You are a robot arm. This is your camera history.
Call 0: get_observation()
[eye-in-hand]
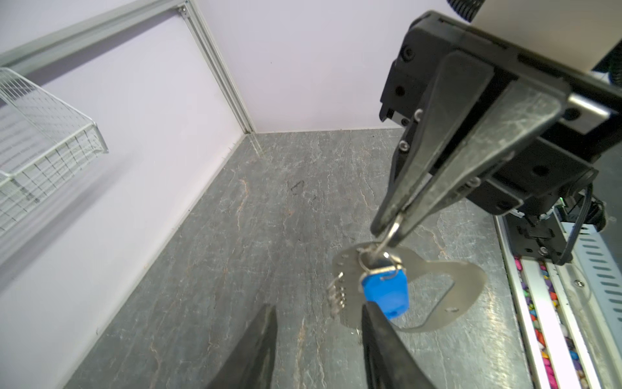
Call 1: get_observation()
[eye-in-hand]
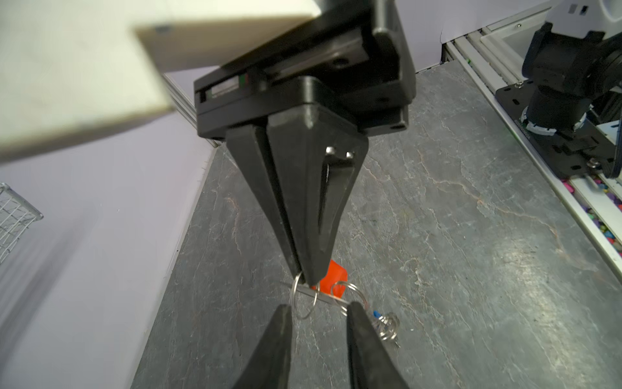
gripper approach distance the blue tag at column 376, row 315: 13 centimeters
